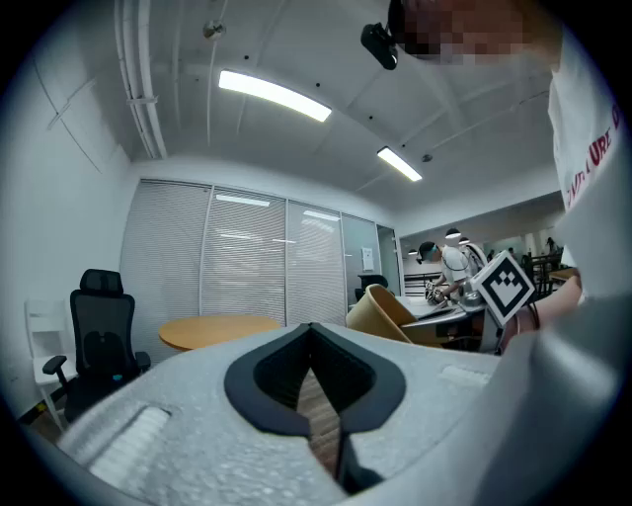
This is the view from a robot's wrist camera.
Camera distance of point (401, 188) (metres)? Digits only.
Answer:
3.84
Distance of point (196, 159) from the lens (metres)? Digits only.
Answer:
1.60
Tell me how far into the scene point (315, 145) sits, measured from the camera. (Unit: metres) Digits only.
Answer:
2.55
